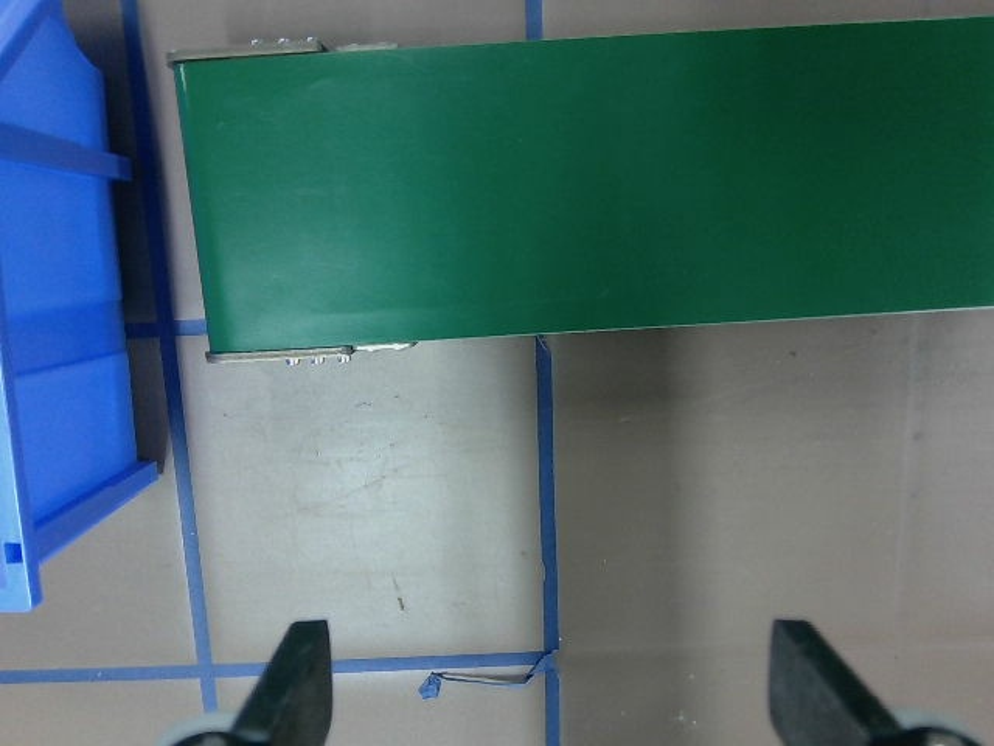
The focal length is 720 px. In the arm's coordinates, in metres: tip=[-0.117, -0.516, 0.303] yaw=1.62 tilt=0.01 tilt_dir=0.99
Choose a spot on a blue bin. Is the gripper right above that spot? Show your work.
Blue bin: pixel (70, 467)
Spot straight below the gripper: (518, 405)
Error right in the picture ≈ -0.246 m
Error up in the picture ≈ -0.014 m
Picture right, in the arm's axes = (cos(yaw), sin(yaw)) = (cos(1.62), sin(1.62)) = (-0.049, 0.999)
Picture up, in the arm's axes = (-sin(yaw), cos(yaw)) = (-0.999, -0.049)
Move = error right × picture right + error up × picture up = -0.246 × (-0.049, 0.999) + (-0.014) × (-0.999, -0.049) = (0.026, -0.245) m
Target = tip + move = (-0.117, -0.516) + (0.026, -0.245) = (-0.091, -0.761) m
Length of the move = √(0.026² + (-0.245)²) = 0.246 m
Lined up (within 0.02 m)? 0.246 ≥ 0.02, so no
